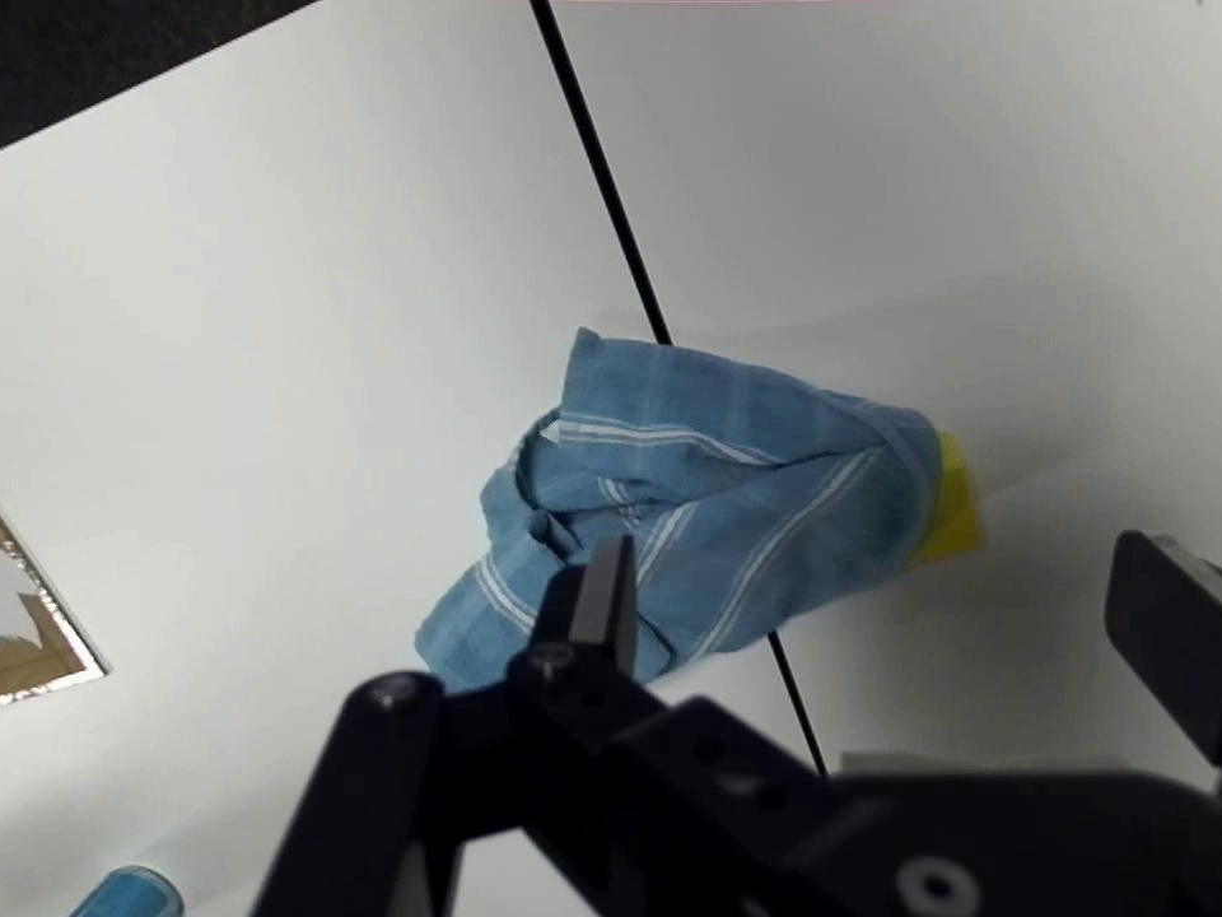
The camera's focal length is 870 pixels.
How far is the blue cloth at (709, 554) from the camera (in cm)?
48.9
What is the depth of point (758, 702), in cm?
57.8
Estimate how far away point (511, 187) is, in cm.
46.9
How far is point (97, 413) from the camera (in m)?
0.552
